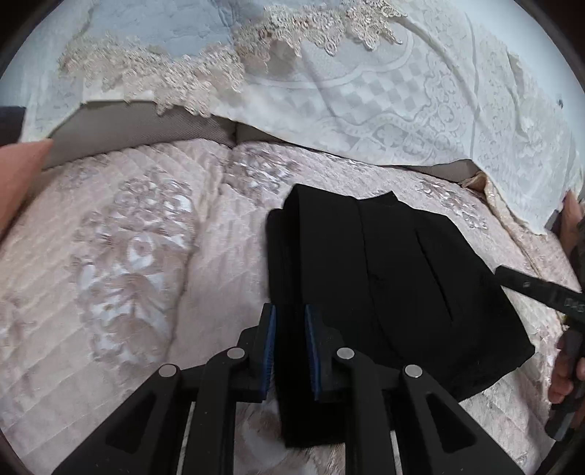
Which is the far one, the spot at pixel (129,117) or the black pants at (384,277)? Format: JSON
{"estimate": "spot at pixel (129,117)"}
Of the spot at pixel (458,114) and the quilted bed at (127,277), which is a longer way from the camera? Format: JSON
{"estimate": "spot at pixel (458,114)"}
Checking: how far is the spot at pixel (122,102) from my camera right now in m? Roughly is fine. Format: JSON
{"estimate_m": 0.24}
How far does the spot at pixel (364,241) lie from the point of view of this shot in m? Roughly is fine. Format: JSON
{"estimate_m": 0.15}
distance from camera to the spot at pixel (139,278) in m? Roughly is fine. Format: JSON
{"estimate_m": 0.16}
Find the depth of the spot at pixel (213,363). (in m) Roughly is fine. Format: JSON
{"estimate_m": 0.07}
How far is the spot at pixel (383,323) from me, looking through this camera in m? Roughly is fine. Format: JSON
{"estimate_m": 0.13}
